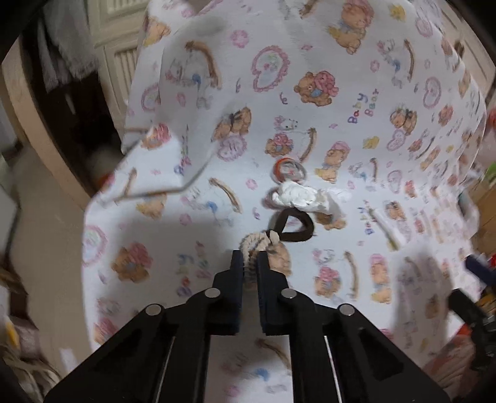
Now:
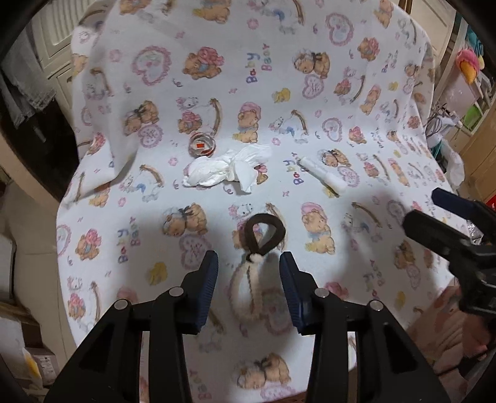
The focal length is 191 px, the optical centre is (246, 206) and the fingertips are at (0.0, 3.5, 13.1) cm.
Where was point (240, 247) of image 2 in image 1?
[321, 294]
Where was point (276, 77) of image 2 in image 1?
[373, 124]
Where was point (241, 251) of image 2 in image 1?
[322, 298]
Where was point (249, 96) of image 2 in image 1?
[344, 135]
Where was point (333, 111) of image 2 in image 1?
[400, 164]
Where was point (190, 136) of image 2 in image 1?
[276, 160]
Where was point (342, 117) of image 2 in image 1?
[404, 170]
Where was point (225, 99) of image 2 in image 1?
[322, 132]
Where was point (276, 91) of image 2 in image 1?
[368, 137]
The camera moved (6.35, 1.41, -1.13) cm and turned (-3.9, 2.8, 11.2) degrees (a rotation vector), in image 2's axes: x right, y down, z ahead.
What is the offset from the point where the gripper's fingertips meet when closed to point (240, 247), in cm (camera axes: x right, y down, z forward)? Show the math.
Same point in image 1: (321, 294)
Lens distortion: too large to triangulate
Estimated depth ≈ 13.9 cm
Right of the camera = (x − centre x) × depth / focal length = (240 − 246) × 13.9 / 191 = -0.4 cm
Down from the camera = (y − centre y) × depth / focal length = (247 − 206) × 13.9 / 191 = 3.0 cm
Offset = (right, down, depth) − fingertips = (-0.4, 3.0, 13.9) − (0.0, 3.5, 13.1) = (-0.4, -0.5, 0.8) cm
Between the fingers? maybe
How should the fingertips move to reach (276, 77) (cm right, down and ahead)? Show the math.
Same point in image 1: (373, 124)
Lens distortion: too large to triangulate
Estimated depth ≈ 14.4 cm
Right of the camera ≈ 2.7 cm
Down from the camera ≈ -11.8 cm
Offset = (right, down, depth) − fingertips = (2.7, -11.8, 14.4) − (0.0, 3.5, 13.1) = (2.7, -15.3, 1.3) cm
Between the fingers? no
